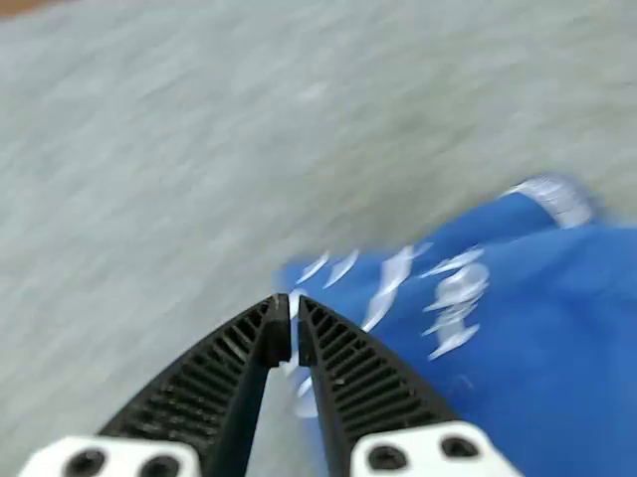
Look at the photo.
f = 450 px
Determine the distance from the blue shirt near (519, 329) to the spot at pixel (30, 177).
25.6 cm
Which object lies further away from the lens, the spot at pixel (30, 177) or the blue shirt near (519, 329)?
the spot at pixel (30, 177)
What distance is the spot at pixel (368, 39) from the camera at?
26.5 cm
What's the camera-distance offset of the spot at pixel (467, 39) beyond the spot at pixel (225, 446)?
18.7 cm
